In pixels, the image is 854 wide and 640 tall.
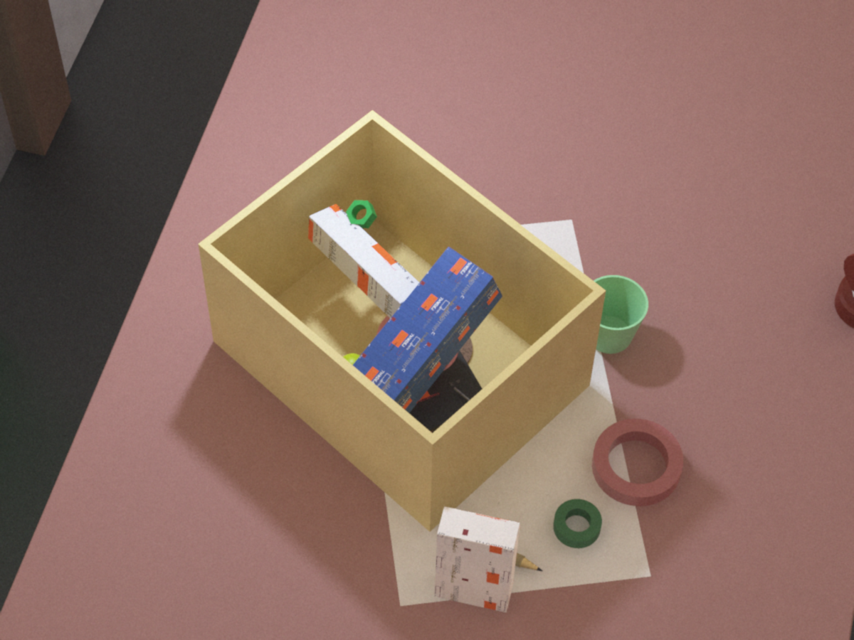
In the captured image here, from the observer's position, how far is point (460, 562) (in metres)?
2.121

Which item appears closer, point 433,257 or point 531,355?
point 531,355

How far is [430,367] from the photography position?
7.229 feet

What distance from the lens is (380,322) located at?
243.1 centimetres

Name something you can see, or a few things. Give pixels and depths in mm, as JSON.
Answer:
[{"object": "cup", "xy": [620, 313], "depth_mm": 2431}]

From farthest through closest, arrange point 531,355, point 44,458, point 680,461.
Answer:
point 44,458
point 680,461
point 531,355

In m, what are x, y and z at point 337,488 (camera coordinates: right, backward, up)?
(-0.112, -2.296, -0.212)

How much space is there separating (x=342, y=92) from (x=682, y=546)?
2.790 ft

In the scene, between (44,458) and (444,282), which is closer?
(444,282)

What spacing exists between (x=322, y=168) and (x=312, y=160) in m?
0.026

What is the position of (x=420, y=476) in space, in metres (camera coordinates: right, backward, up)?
(-0.007, -2.169, -0.187)

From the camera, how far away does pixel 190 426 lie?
234.3 centimetres

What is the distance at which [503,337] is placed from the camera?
242.0cm

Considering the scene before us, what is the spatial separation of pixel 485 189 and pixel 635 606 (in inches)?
25.88

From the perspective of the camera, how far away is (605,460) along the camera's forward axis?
229.6cm

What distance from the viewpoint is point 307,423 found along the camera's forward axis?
2.344 metres

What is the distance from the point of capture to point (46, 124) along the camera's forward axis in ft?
12.261

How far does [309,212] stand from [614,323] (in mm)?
432
